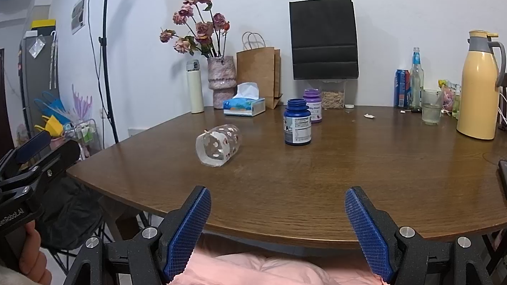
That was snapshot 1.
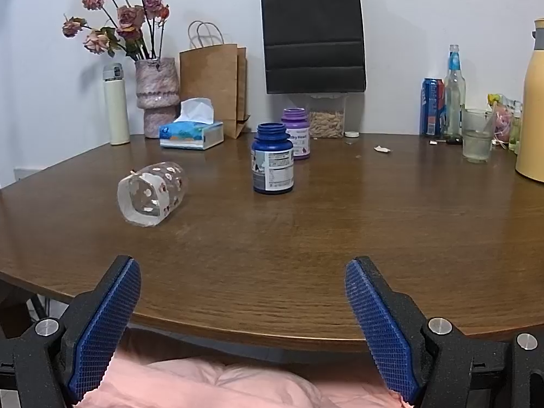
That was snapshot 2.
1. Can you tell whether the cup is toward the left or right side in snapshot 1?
Right
